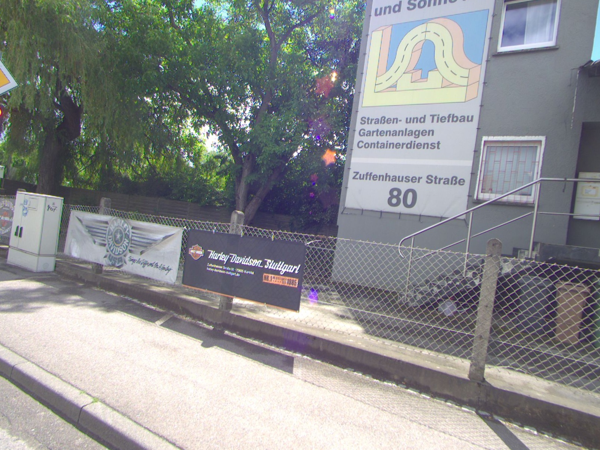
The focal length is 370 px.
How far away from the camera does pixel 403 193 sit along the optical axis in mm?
9078

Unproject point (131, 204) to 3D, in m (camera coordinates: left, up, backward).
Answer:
(8.80, 1.00, -19.50)

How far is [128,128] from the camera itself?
1677 centimetres

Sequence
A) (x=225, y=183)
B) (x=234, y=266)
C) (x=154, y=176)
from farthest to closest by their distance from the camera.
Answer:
(x=154, y=176) > (x=225, y=183) > (x=234, y=266)

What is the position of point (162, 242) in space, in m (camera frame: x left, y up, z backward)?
(2.06, -0.25, -5.57)

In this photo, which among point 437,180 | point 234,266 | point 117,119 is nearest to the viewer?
point 234,266

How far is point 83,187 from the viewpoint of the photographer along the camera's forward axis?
68.7 ft

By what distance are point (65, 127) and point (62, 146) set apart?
95 centimetres

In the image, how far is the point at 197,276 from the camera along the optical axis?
5122 mm

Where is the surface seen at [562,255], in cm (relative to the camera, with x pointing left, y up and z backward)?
(-433, -49, -601)

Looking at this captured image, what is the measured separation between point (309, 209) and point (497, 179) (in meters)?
9.60

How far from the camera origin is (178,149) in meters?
22.2

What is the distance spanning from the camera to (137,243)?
587 centimetres

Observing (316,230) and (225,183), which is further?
(225,183)

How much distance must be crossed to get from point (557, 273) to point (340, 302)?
4430mm

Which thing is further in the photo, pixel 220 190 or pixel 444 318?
pixel 220 190

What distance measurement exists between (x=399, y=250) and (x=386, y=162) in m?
2.91

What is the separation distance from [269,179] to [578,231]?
1155 cm

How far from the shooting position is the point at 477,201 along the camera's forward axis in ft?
26.8

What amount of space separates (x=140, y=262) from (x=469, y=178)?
22.9 feet

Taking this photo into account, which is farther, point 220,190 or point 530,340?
point 220,190

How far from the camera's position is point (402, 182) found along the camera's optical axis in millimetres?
9125

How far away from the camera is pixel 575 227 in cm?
769
